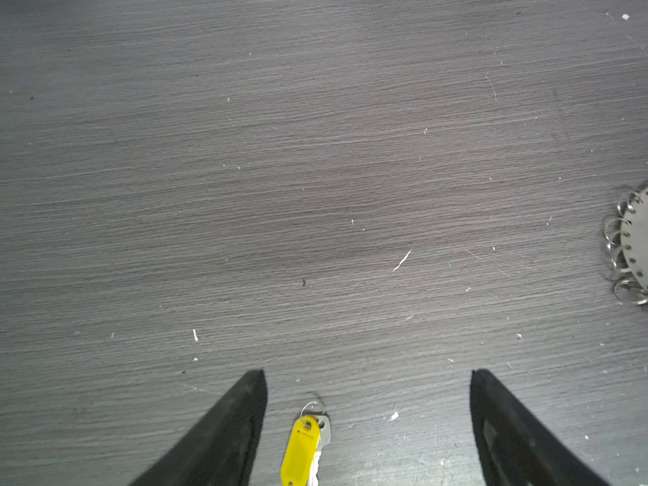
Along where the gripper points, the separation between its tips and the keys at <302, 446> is 2 inches.
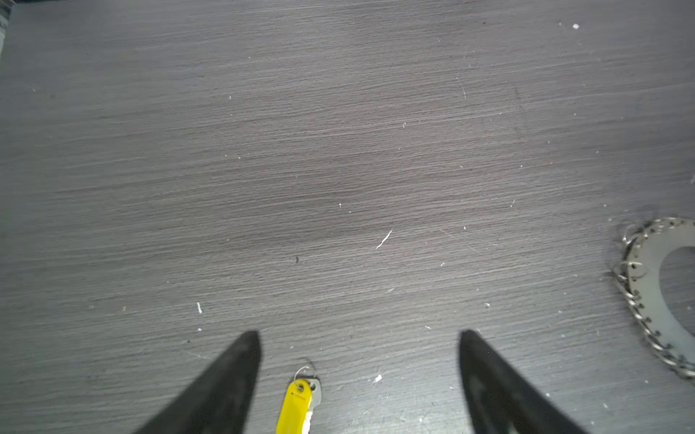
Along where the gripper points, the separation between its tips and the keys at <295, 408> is 2 inches.
